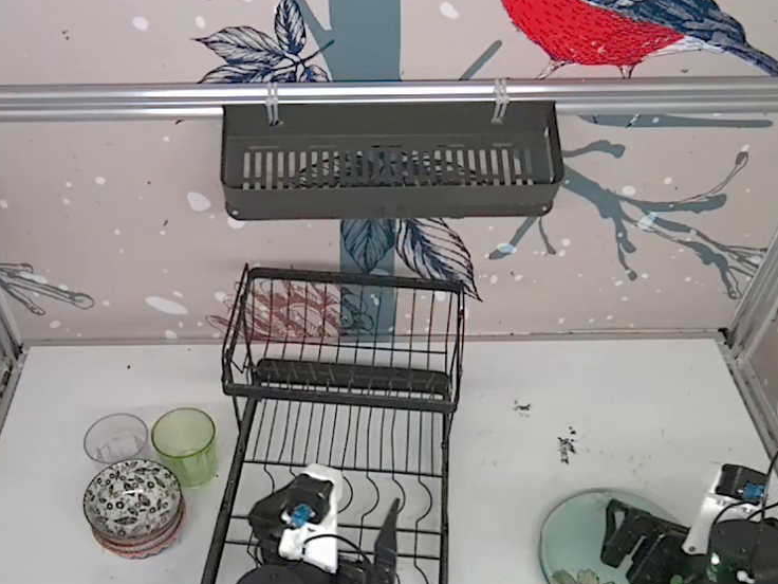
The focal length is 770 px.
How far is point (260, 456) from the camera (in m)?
1.063
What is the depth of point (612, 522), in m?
0.786
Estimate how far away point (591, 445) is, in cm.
110.3
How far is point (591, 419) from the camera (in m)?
1.131
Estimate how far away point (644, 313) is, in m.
1.239
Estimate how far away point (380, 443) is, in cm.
108.0
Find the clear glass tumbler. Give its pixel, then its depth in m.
(127, 438), 1.059 m
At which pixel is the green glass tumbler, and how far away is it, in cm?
(182, 438), 103.3 cm
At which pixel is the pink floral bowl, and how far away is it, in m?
(140, 498), 0.990 m
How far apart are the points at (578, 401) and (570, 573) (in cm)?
31.1
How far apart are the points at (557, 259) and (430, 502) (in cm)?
44.1
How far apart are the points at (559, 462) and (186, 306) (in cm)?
62.3
